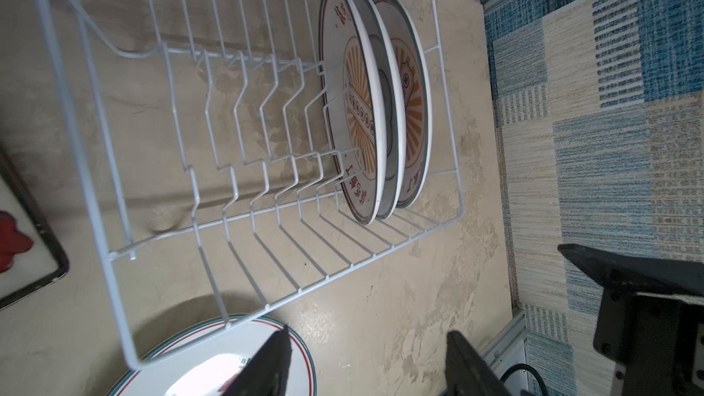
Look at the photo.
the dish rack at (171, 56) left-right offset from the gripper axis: 188 mm left
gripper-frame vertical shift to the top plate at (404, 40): 95 mm up
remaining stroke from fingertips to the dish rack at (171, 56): 219 mm
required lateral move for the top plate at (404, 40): right
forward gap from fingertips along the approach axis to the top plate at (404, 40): 175 mm
